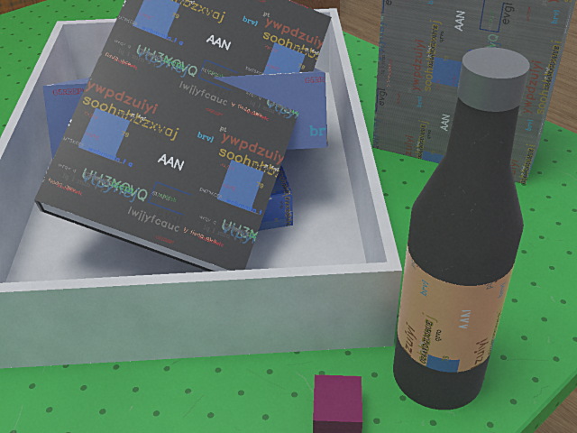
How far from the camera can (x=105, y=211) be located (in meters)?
0.485

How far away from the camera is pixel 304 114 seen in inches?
21.09

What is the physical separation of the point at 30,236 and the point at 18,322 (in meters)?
0.146

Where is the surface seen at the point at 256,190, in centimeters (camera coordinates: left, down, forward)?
(2.4, -1.9, 51.3)

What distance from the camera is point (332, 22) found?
27.94 inches

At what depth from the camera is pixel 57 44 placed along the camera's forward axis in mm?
699

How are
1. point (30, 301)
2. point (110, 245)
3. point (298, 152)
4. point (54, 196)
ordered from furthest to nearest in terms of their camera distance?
point (298, 152), point (110, 245), point (54, 196), point (30, 301)

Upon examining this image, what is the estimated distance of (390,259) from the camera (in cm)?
43.9

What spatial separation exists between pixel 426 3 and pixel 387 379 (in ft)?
0.988

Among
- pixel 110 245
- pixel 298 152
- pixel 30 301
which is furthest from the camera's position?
pixel 298 152

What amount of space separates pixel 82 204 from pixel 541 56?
1.211 ft

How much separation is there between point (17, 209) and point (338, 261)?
0.270 m

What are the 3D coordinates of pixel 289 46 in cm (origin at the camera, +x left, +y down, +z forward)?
(-0.1, -13.7, 54.7)

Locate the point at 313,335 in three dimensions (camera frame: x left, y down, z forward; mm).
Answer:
(-17, 81, 467)

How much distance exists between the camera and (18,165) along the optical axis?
0.574 metres

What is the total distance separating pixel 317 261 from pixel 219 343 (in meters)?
0.115

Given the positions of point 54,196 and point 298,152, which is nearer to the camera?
point 54,196

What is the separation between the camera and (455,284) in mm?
365

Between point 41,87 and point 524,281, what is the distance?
464 mm

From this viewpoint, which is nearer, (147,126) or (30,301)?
(30,301)

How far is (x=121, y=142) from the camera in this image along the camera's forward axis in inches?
19.65

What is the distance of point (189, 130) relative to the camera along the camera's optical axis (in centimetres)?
51.3

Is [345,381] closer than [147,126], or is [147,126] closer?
[345,381]
